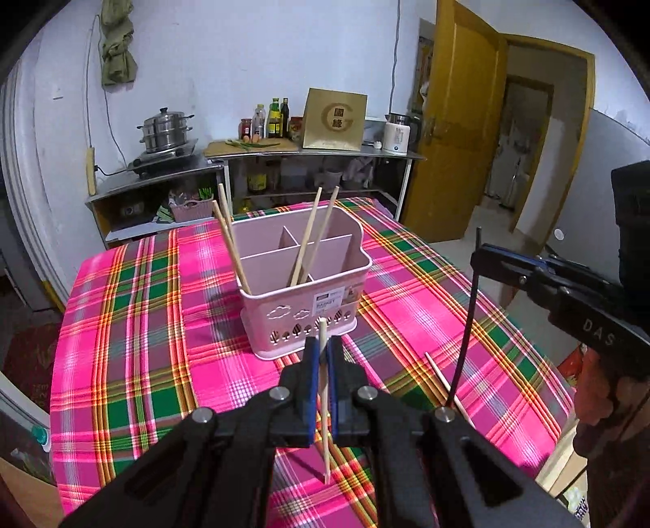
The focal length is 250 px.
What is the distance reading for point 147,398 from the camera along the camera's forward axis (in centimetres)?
22.3

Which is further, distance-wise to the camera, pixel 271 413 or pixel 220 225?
pixel 220 225

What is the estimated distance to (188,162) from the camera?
0.983 metres

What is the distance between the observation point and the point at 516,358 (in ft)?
0.984

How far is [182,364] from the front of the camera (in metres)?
0.268

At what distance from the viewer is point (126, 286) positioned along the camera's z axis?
13.99 inches

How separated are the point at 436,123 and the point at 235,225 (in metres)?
1.534

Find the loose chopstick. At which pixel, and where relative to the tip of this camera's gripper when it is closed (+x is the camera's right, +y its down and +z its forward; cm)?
(436, 369), offset (15.3, 8.4, 15.9)

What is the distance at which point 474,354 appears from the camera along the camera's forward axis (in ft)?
1.017

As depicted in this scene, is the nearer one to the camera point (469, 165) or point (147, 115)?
point (147, 115)

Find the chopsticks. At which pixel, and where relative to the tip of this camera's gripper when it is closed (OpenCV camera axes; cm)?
(304, 245), offset (-1.8, -7.1, 13.6)

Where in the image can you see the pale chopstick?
(324, 431)

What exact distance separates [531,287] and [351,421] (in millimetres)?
122

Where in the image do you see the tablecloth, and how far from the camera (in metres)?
[142,325], 0.301 metres

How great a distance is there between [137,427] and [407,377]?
0.337 meters

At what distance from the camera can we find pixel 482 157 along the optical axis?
153.1 centimetres

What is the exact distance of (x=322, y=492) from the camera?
6.98 inches

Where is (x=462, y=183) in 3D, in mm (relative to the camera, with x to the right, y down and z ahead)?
(1093, -744, 1617)

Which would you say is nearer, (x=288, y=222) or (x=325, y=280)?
(x=325, y=280)

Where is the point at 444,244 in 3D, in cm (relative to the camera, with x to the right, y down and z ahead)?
(105.3, -29.4, 194.0)

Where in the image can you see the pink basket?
(282, 283)

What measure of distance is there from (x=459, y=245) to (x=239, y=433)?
7.636 ft
